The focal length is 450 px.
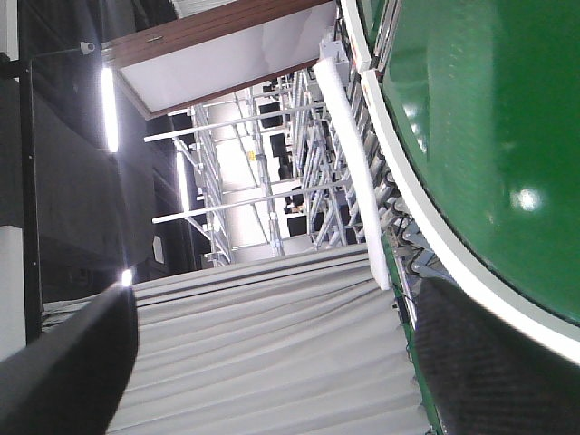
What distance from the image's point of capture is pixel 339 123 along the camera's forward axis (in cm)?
181.9

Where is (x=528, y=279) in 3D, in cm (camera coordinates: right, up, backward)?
(38.6, -12.2, -69.8)

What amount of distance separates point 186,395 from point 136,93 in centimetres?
144.5

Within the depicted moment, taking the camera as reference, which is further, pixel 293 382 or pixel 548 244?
pixel 293 382

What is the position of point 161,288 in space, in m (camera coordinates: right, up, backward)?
(-0.612, -0.462, -2.359)

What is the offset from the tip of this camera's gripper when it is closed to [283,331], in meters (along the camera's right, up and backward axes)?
(0.023, -0.630, -2.149)

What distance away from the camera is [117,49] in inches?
72.86

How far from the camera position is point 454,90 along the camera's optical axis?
32.40 inches

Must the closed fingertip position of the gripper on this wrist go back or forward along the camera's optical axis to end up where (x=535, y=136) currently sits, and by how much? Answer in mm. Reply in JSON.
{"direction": "forward", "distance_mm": 487}

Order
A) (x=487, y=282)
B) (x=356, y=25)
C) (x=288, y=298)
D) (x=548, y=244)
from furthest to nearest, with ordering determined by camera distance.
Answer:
(x=288, y=298), (x=356, y=25), (x=487, y=282), (x=548, y=244)

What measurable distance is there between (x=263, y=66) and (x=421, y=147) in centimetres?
131.7

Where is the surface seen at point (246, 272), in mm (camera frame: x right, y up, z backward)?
(-168, -382, -2379)

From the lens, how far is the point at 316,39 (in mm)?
2108

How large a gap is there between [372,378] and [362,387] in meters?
0.064

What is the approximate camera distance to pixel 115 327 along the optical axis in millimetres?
101

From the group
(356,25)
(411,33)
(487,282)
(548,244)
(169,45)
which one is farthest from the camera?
(169,45)

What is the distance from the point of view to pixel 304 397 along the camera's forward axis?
6.949 feet

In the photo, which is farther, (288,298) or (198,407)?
(288,298)

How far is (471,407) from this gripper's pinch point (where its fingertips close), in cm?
5.0

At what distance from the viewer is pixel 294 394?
212.3cm

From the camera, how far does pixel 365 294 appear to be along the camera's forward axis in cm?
232.5

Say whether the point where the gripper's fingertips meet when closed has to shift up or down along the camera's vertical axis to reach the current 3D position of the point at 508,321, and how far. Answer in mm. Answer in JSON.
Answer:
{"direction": "down", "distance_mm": 164}

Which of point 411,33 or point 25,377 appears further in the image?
point 411,33

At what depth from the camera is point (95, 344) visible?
92mm

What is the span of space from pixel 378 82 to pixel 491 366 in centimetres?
132.2

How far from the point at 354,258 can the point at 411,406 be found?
0.734 metres

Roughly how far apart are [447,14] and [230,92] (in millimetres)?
1376
